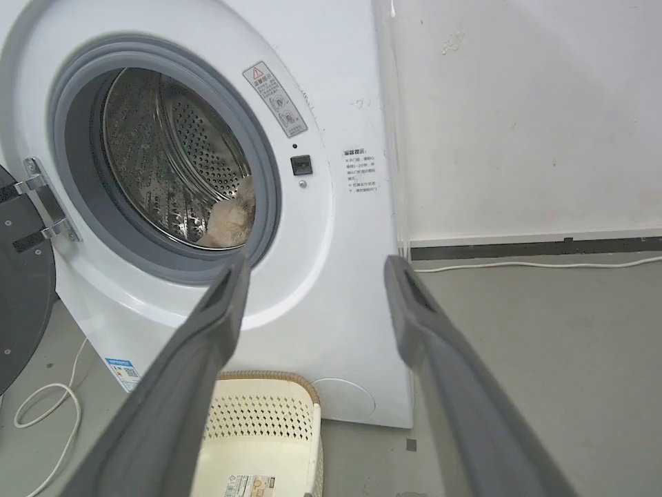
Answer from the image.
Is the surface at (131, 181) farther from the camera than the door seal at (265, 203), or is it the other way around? The surface at (131, 181).
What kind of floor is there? A plain grey floor.
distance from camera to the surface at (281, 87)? 33.8 cm.
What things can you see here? A white front-loading washing machine with something fluffy and beige inside, a cream plastic basket, white cords and two gripper fingers.
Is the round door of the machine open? Yes, it's open.
